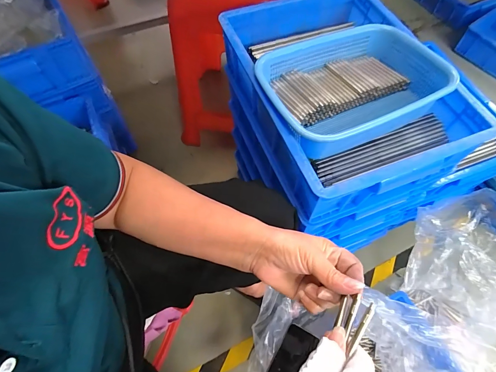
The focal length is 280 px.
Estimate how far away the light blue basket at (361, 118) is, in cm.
47.3
